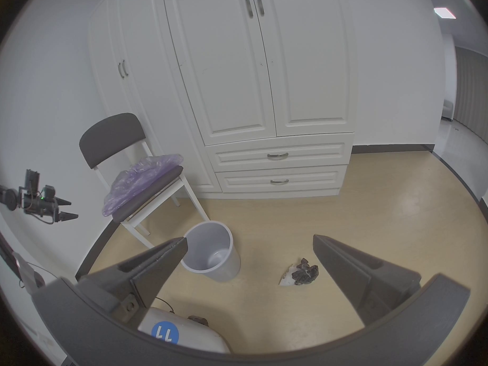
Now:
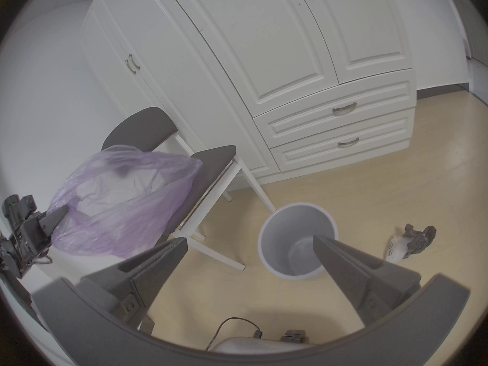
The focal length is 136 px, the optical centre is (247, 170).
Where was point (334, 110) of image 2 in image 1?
[268, 156]
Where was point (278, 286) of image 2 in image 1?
[196, 282]
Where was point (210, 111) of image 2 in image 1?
[174, 131]
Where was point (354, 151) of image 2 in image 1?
[284, 189]
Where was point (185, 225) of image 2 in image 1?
[133, 218]
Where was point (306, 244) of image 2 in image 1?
[224, 254]
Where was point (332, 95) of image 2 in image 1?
[269, 144]
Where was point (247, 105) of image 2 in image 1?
[202, 135]
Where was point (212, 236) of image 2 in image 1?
[155, 233]
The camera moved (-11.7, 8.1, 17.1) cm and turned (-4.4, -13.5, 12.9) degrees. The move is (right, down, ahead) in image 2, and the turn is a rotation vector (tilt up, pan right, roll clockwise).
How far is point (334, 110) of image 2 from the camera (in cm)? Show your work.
Match in image 1: (268, 156)
Lens distortion: too large to triangulate
Estimated depth ≈ 48.8 cm
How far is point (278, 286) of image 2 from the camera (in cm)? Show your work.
Match in image 1: (196, 282)
Lens distortion: too large to triangulate
Estimated depth ≈ 43.3 cm
